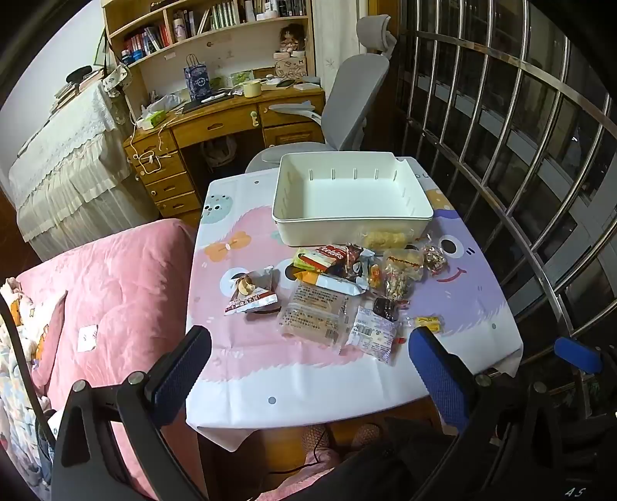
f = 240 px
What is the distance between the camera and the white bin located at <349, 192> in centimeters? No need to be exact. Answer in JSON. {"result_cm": 59}
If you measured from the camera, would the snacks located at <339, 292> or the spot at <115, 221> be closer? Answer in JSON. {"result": "snacks located at <339, 292>"}
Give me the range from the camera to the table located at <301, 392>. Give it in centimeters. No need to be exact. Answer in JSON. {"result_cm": 34}
